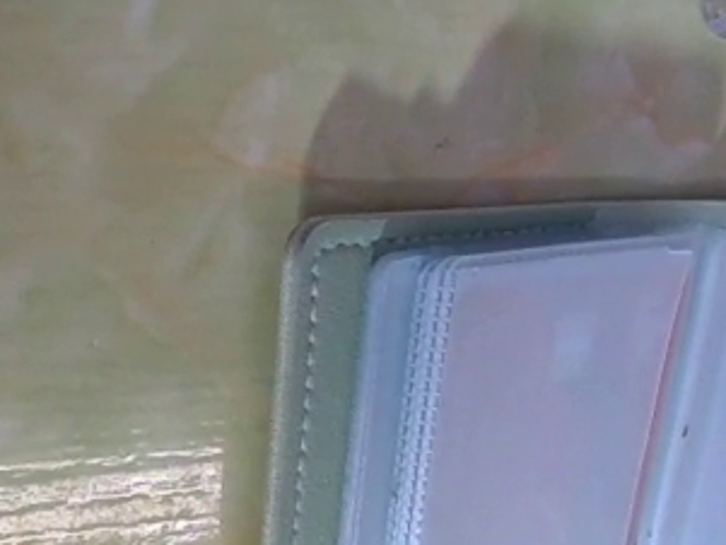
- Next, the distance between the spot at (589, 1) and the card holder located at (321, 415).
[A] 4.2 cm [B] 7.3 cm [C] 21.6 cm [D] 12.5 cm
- B
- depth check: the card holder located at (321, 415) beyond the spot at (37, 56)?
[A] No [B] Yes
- B
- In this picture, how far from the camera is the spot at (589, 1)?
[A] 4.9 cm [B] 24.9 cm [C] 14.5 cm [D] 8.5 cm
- C
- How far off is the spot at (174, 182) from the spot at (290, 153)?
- 1.6 cm
